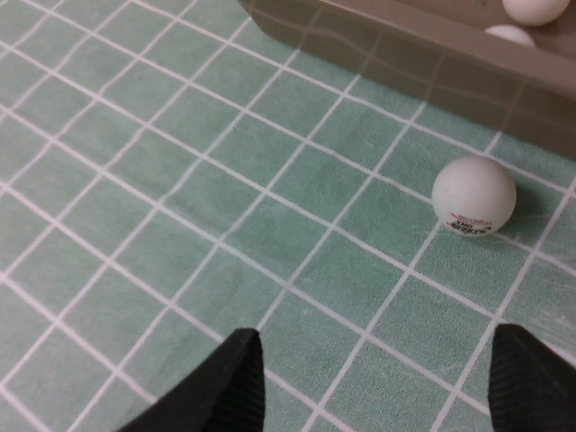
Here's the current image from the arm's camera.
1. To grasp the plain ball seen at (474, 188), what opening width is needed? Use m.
Maybe 0.04 metres.
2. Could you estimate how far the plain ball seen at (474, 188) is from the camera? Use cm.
It's roughly 25 centimetres from the lens.
